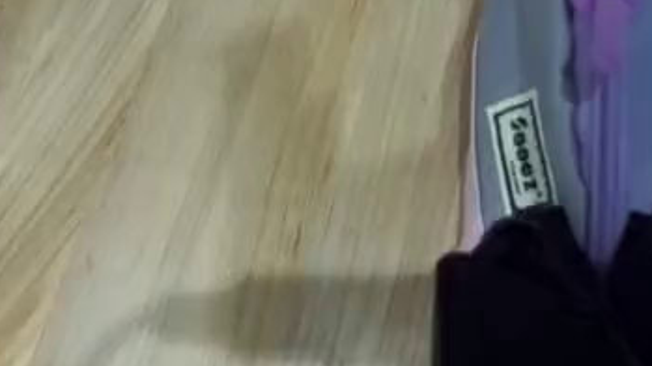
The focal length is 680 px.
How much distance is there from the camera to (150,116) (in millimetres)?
288

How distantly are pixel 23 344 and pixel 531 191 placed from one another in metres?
0.197

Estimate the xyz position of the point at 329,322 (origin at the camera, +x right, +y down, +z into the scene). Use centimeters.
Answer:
(0.2, 5.2, 25.8)

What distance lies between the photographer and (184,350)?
263 mm

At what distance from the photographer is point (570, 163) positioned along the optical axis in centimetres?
17.7

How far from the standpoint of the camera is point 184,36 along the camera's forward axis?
29.5 cm

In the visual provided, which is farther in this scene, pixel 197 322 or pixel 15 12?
pixel 15 12

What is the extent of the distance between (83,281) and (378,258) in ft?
0.369

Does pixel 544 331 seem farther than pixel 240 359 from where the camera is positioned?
No

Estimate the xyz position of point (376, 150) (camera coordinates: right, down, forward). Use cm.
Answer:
(2.1, -1.3, 27.2)

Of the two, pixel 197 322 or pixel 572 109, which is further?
pixel 197 322

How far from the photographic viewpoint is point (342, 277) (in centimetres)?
26.1

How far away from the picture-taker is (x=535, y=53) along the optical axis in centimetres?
18.9

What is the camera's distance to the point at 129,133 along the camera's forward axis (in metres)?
0.287

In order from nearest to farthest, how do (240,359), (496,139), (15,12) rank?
(496,139)
(240,359)
(15,12)

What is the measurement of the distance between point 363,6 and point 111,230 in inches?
5.34

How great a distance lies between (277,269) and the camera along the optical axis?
0.265m

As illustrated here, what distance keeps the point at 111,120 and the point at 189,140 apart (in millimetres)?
34

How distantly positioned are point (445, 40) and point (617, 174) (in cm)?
12.6

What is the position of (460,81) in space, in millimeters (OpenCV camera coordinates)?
(55, -42, 274)

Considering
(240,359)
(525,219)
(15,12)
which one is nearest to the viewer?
(525,219)

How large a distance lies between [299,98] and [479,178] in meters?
0.099

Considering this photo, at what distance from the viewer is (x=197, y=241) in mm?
272
